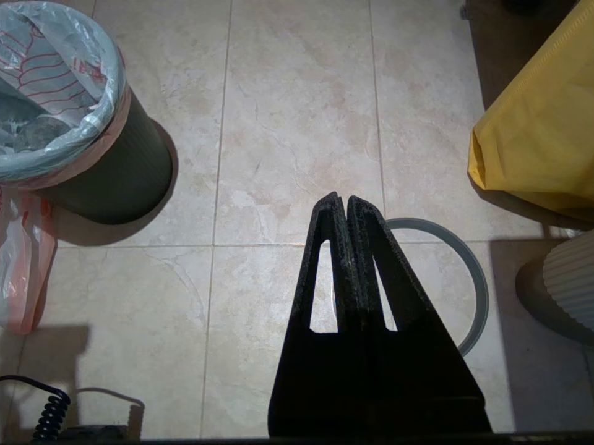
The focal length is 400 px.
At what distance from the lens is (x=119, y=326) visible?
2.226ft

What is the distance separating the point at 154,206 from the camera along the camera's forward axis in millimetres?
739

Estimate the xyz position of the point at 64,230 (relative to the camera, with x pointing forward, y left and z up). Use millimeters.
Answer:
(736, 420, -15)

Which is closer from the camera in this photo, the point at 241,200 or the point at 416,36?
the point at 241,200

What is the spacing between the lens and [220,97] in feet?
2.605

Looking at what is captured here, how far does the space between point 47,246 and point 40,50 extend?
1.082 feet

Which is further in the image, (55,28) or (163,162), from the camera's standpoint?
(163,162)

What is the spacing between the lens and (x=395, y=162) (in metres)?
0.735

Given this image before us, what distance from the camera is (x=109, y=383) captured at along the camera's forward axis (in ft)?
2.136

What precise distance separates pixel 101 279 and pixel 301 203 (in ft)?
1.224

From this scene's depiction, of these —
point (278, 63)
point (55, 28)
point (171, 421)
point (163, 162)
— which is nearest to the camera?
point (55, 28)

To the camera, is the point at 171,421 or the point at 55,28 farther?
the point at 171,421

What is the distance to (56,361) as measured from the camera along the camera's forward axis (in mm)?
668

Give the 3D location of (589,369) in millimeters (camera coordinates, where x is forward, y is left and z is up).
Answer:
(608, -471, -237)

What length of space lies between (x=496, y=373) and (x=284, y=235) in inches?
16.39

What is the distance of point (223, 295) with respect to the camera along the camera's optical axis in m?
0.683

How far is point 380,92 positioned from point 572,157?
0.374m

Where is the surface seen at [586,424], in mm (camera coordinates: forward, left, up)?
(587, -451, -315)

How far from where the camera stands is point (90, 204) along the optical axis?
2.031 ft

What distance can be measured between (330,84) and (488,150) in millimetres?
328

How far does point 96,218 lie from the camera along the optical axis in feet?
2.275

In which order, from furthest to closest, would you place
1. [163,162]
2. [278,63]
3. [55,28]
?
[278,63] > [163,162] > [55,28]

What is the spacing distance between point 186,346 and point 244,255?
0.580 ft
